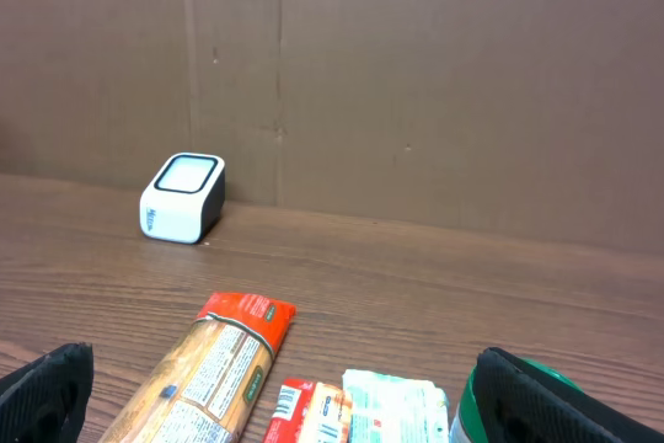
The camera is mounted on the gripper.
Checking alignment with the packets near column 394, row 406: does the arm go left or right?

From what I can see, right.

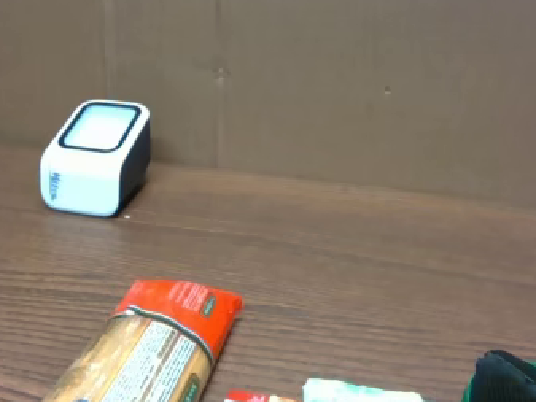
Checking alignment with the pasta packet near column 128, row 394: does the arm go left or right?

From what I can see, left.

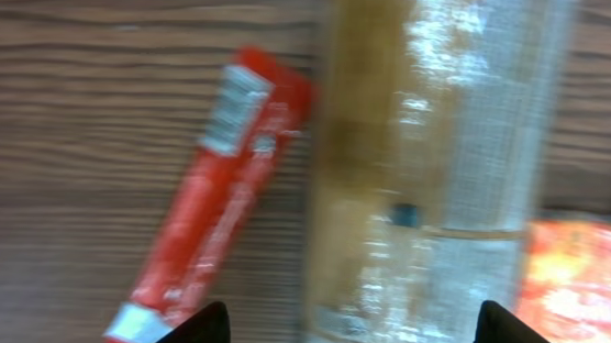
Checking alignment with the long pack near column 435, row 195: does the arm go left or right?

From what I can see, right.

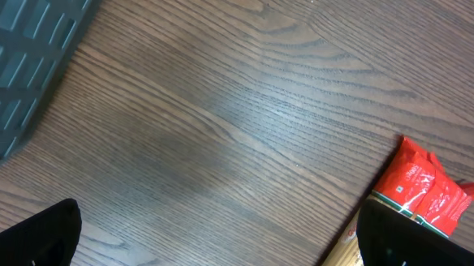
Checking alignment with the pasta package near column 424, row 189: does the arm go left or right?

From what I can see, right.

